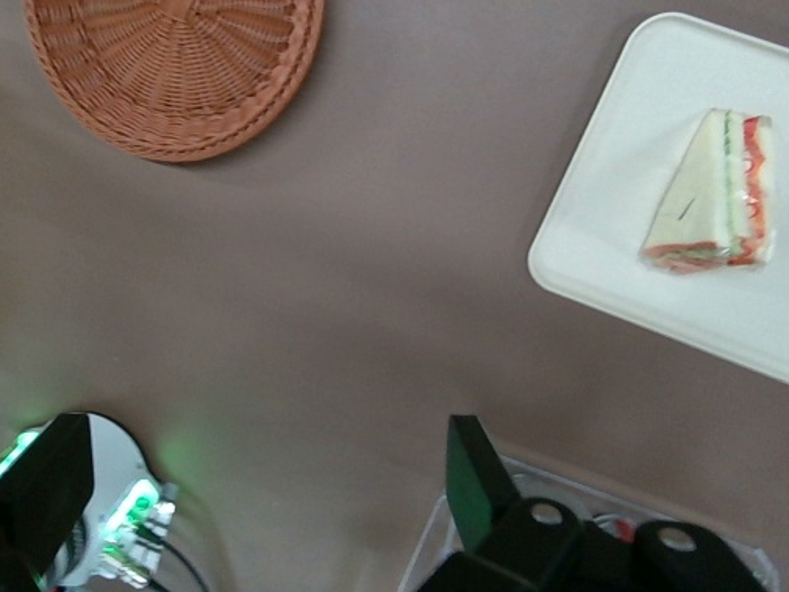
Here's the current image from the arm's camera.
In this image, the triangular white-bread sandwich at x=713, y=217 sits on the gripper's right.
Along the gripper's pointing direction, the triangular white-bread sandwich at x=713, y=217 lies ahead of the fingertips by 303 mm.
